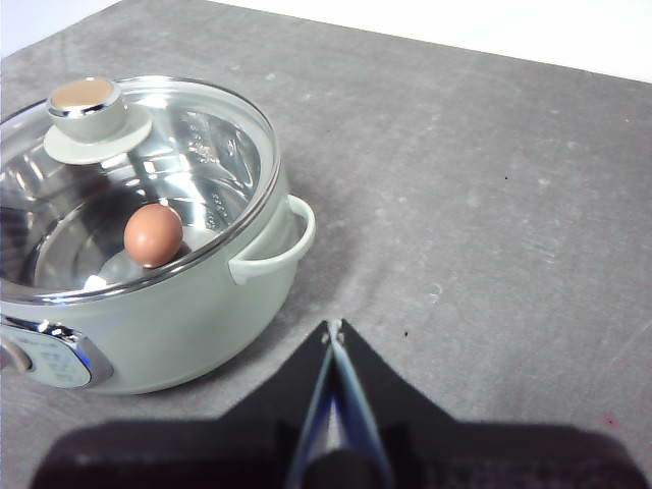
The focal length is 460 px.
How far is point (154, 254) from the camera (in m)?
0.36
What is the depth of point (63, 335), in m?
0.28
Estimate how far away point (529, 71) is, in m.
0.67
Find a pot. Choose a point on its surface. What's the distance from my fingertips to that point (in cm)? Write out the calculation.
Where the fingertips would meet: at (333, 331), depth ≈ 13.4 cm
Pot: at (96, 321), depth ≈ 27.5 cm
Ahead = object depth - fingertip depth = 27.5 - 13.4 = 14.1 cm
Right of the fingertips ≈ -14.1 cm
Down from the fingertips ≈ 2.1 cm
Straight-line distance = √(ahead² + right² + down²) = √(14.1² + (-14.1)² + 2.1²) = 20.1 cm
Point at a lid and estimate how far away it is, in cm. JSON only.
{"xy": [179, 143], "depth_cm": 41.4}
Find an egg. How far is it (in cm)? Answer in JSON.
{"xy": [153, 231], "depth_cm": 35.8}
